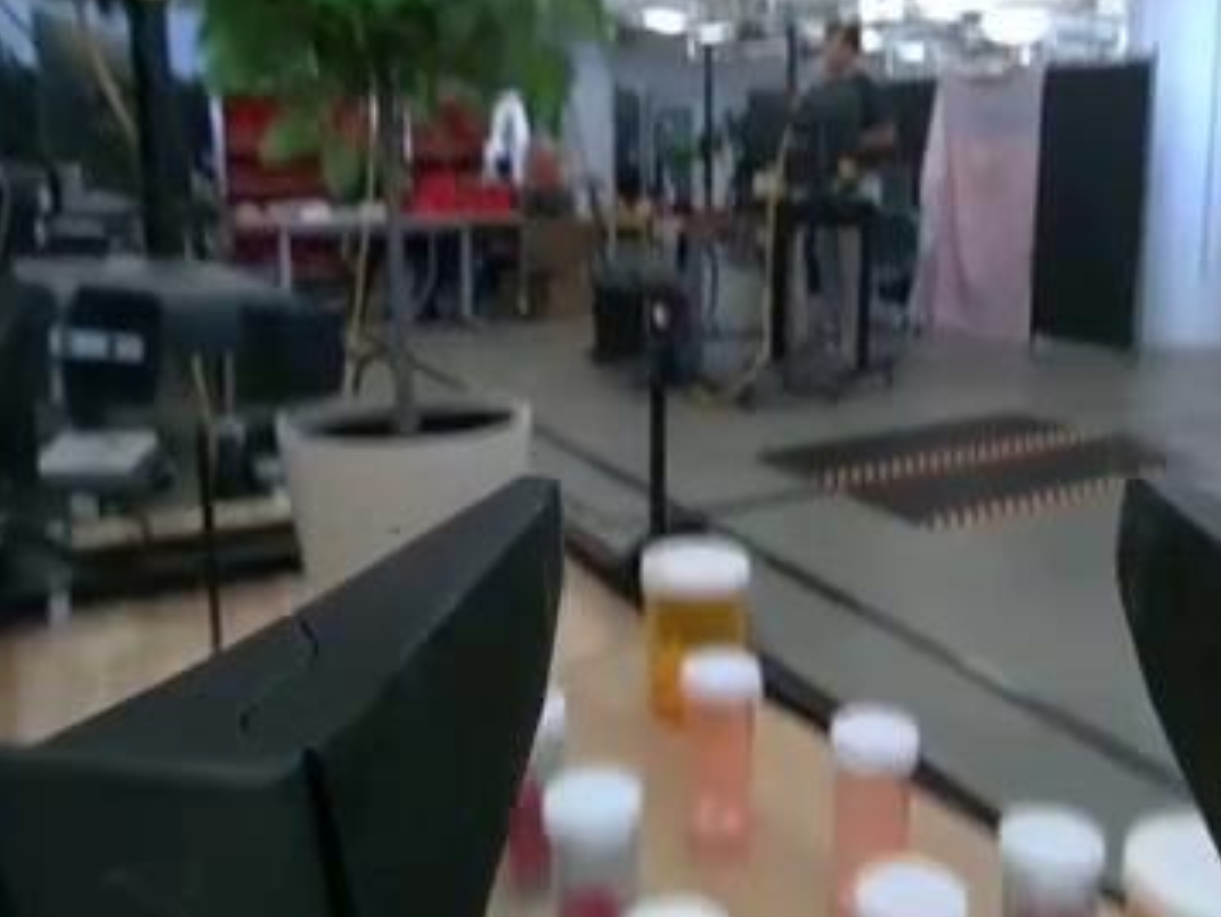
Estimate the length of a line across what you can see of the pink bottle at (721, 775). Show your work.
Actual size ≈ 6.9 cm
Opposite edges: (721, 648), (721, 850)
Size in pixels = 850 − 648 = 202 px
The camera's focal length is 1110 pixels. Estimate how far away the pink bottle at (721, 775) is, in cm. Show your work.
Depth = focal length × actual size ÷ size in pixels = 1110 × 6.9 ÷ 202 = 37.9 cm
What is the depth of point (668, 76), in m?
5.651
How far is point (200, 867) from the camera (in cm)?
4.9
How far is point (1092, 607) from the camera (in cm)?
317.1
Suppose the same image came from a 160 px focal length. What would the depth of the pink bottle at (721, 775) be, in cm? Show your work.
Depth = focal length × actual size ÷ size in pixels = 160 × 6.9 ÷ 202 = 5.5 cm
